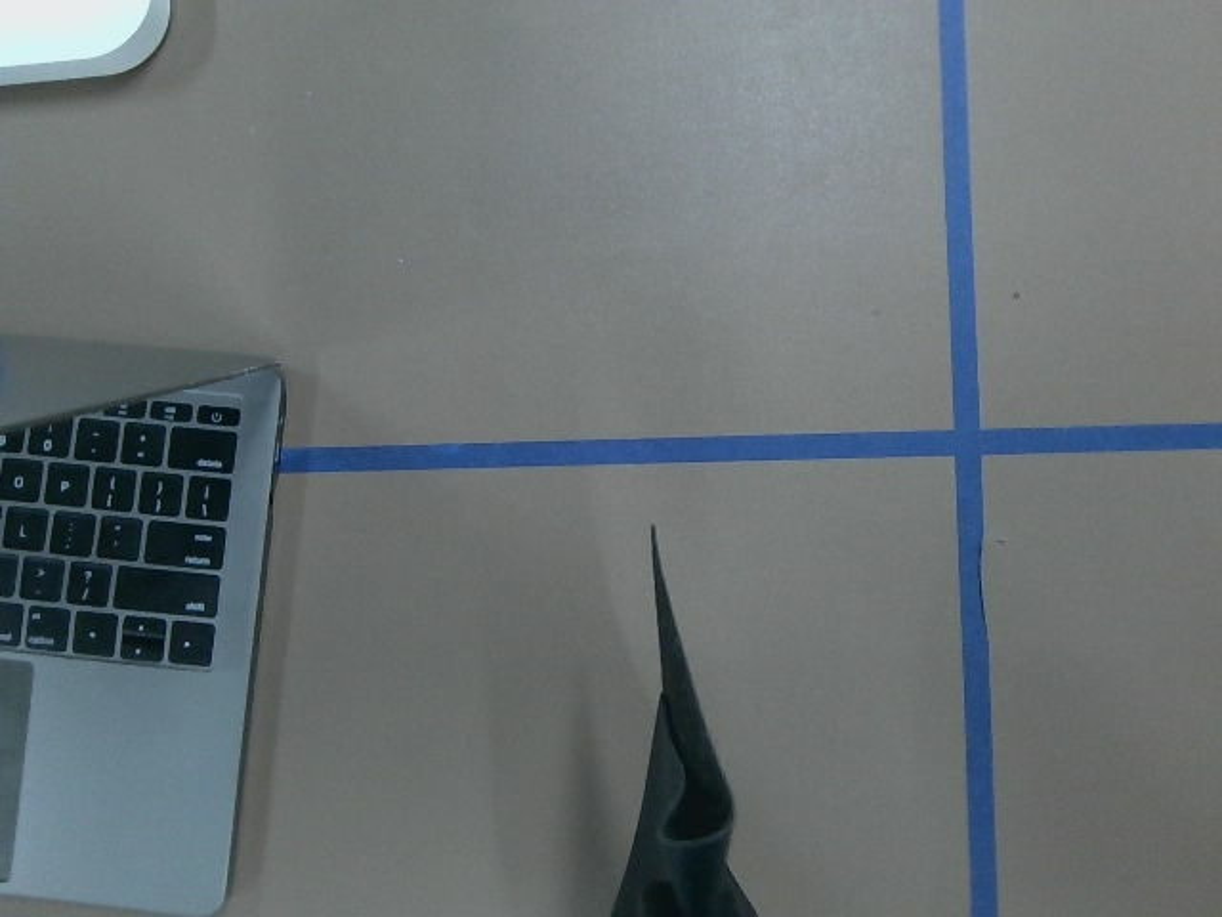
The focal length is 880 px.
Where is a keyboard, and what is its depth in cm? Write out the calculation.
Location: (117, 491)
Endpoints: (100, 659), (122, 404)
Apparent size = √((122 − 100)² + (659 − 404)²) = 256 px
Physical size ≈ 10.0 cm
Distance from the camera = focal length × physical size ÷ apparent size = 880 × 10.0 ÷ 256 = 34.4 cm
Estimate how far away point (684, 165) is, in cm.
35.1
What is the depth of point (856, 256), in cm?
34.5
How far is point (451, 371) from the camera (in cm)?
35.0
